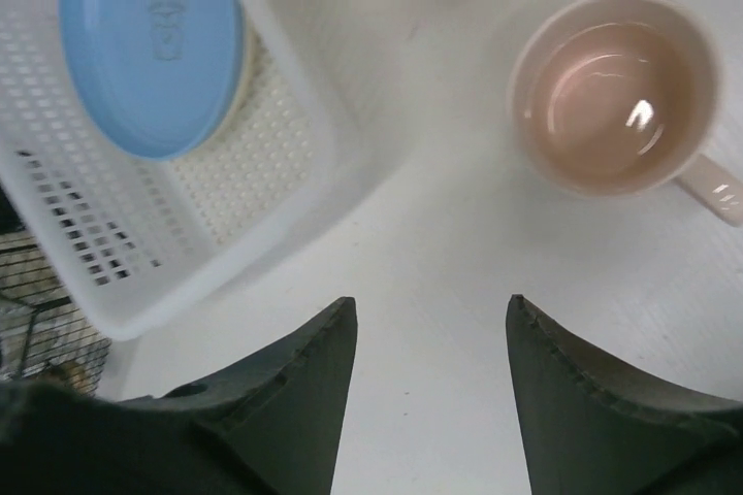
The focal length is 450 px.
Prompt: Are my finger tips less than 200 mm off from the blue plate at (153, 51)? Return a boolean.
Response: false

